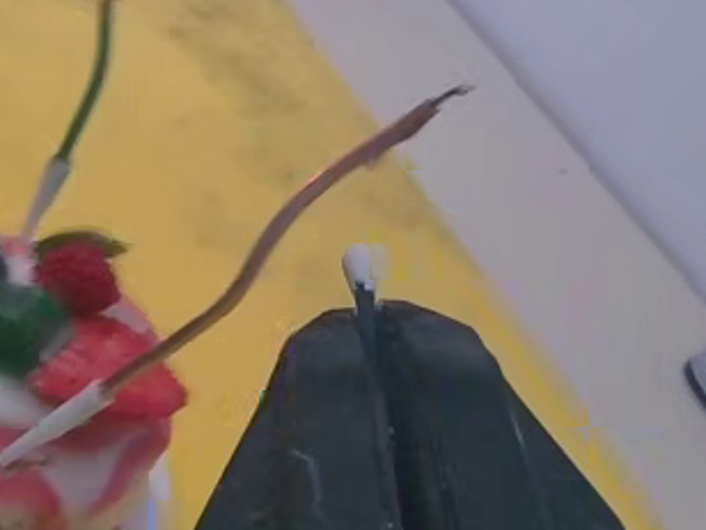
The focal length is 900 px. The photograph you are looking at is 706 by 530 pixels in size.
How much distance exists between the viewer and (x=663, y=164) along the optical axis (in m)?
0.698

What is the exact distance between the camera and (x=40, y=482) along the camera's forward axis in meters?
0.175

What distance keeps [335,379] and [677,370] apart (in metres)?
0.526

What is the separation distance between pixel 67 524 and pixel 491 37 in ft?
2.347

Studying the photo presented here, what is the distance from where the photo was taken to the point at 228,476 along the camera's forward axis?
7.1cm

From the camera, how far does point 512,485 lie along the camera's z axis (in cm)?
6.8

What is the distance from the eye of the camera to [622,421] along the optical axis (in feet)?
1.589

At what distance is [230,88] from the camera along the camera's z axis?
469 mm

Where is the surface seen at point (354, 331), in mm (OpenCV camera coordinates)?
(0, 7, 88)

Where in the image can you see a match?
(363, 267)

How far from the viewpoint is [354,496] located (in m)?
0.066

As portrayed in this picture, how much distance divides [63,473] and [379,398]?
0.404 feet

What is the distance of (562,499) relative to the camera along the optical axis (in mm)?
69

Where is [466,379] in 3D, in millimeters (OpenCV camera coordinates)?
(10, 10, 78)
